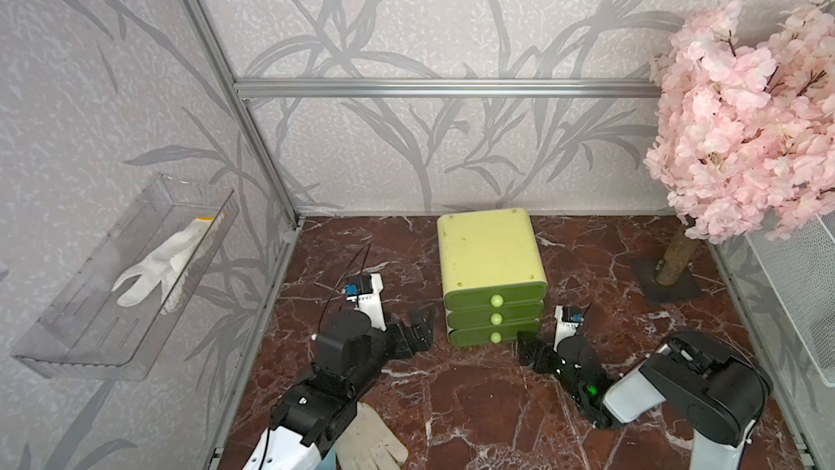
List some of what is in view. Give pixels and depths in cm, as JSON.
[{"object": "pink cherry blossom tree", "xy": [762, 128], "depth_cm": 68.0}]
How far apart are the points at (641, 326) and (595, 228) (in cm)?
31.6
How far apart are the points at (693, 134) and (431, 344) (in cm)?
50.3
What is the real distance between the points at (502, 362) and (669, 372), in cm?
46.5
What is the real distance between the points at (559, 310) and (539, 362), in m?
0.11
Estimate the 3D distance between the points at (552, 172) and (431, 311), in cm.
60.9
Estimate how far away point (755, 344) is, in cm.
102.2
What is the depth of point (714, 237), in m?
0.87
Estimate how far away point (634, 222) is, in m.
1.23
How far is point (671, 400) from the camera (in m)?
0.54
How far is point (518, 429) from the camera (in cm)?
85.7
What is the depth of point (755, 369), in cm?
52.0
